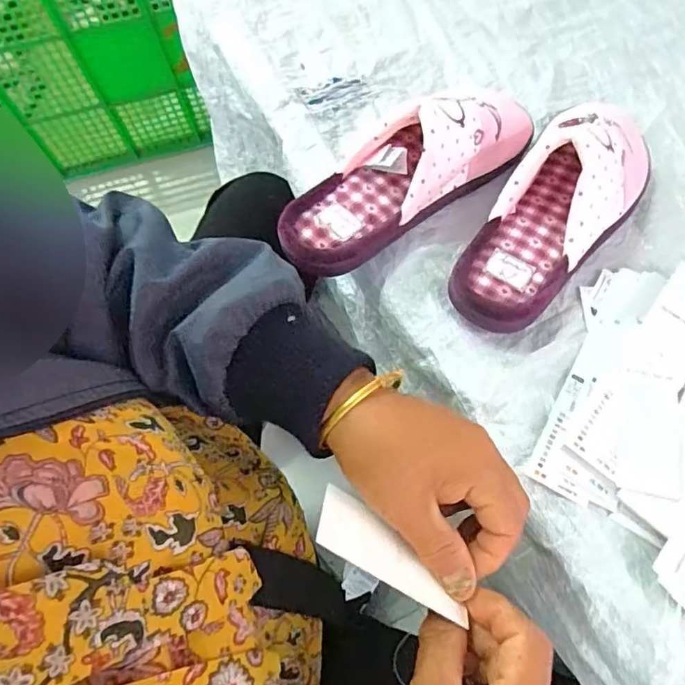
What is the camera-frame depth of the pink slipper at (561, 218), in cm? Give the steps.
Edges: (625, 116), (472, 326)
True size across the line of sight ~ 20.2 cm
Size in the image = sqrt((625 - 472)**2 + (326 - 116)**2) = 260 px
Focal length ~ 540 px
Depth = focal length * true size / size in the image = 540 * 20.2 / 260 = 42.0 cm
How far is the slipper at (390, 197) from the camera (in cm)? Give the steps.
Edges: (283, 255), (514, 100)
True size across the line of sight ~ 22.5 cm
Size in the image = sqrt((514 - 283)**2 + (255 - 100)**2) = 278 px
Depth = focal length * true size / size in the image = 540 * 22.5 / 278 = 43.7 cm
